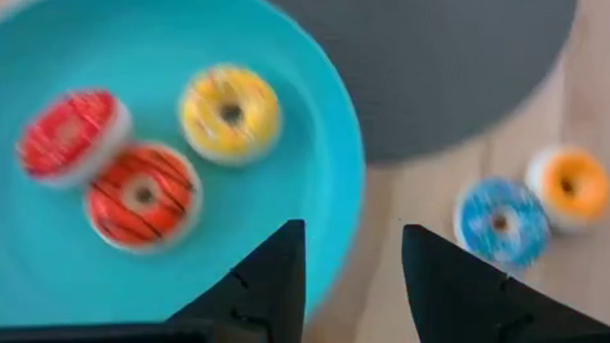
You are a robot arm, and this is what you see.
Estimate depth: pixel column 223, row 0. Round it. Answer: About 0.21 m from the camera.
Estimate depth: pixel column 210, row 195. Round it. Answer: About 0.21 m from the camera.
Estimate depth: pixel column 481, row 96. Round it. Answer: About 0.25 m from the camera.
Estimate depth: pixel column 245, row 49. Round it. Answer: About 0.22 m from the camera.
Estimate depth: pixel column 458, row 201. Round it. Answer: About 0.21 m from the camera.
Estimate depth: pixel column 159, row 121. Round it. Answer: About 0.21 m from the camera.
